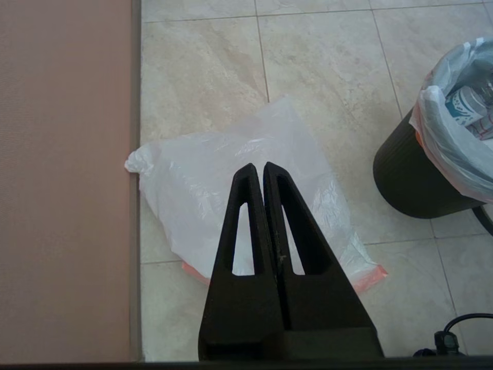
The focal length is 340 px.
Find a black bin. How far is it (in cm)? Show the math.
Location: (414, 186)
Edge pixels: (386, 140), (445, 215)
Size in pixels = √((445 − 386)² + (215 − 140)²) = 95 px
Real size ≈ 18.0 cm
Distance from the camera = focal length × real size ÷ size in pixels = 340 × 18.0 ÷ 95 = 64.4 cm
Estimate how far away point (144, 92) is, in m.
0.799
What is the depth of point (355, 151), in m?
0.761
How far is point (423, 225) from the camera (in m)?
0.701
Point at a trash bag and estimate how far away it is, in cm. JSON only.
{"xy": [478, 172], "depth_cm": 43.9}
